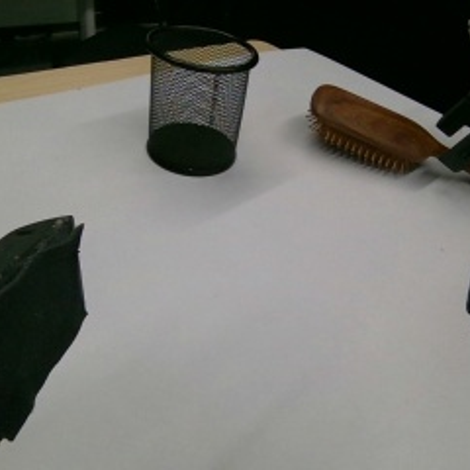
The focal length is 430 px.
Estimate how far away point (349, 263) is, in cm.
32.8
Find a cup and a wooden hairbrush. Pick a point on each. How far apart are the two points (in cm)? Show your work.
Cup: at (206, 112), depth ≈ 33.3 cm
Wooden hairbrush: at (375, 134), depth ≈ 41.5 cm
Offset across the image ≈ 15.6 cm
Depth offset = 41.5 - 33.3 = 8.2 cm
Total distance = √(offset across the image² + depth offset²) = √(15.6² + 8.2²) = 17.6 cm
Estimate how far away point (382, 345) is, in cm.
27.4
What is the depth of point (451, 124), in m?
0.471
